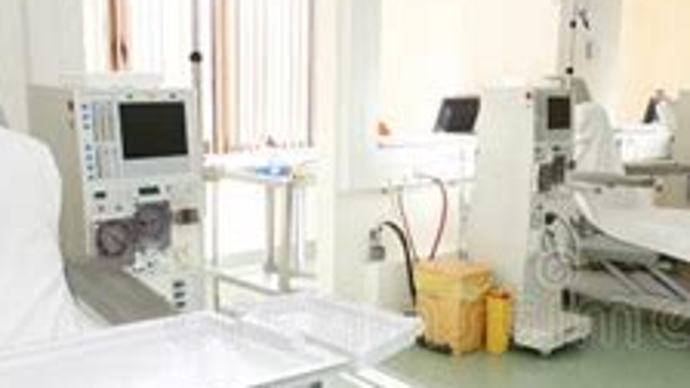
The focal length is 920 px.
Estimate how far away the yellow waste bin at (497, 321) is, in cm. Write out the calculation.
Opposite edges: (499, 287), (499, 354)
Real size ≈ 34.0 cm
Size in pixels = 354 - 287 = 67 px
Distance = focal length * real size / size in pixels = 920 * 34.0 / 67 = 466.9 cm
